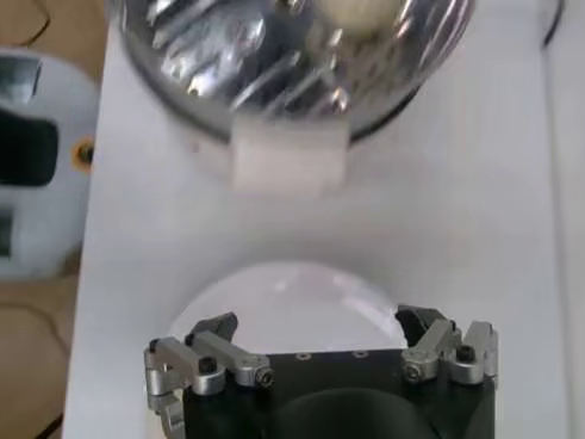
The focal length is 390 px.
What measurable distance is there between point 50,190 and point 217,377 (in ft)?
3.204

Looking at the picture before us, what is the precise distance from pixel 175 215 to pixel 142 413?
0.221m

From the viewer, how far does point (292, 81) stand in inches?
13.65

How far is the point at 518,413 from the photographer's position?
48.0cm

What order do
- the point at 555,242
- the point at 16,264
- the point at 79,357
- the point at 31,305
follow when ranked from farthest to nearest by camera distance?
the point at 31,305, the point at 16,264, the point at 555,242, the point at 79,357

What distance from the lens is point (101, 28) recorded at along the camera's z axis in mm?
1286

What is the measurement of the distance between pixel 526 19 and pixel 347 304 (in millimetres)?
486

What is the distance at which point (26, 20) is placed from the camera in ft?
4.157

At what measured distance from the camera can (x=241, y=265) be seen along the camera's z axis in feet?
1.533

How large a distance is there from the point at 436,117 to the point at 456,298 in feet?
0.802

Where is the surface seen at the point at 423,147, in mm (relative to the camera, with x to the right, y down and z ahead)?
(177, -97, 527)

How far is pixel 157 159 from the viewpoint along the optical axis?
475 millimetres

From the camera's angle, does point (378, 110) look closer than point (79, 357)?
Yes

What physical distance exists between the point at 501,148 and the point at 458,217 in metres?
0.121

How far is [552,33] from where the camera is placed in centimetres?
54.4

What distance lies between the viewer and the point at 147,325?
1.442 ft

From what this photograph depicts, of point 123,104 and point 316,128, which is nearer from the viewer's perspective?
point 316,128

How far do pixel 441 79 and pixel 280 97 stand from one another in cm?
31.2

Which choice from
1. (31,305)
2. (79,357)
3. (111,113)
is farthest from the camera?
(31,305)

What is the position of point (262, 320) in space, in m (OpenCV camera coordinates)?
(-0.034, 0.115, 0.448)

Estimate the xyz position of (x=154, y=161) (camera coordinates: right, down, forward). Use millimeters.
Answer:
(-166, -69, 474)

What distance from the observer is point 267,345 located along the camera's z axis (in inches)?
17.59

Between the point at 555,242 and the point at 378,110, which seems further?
the point at 555,242
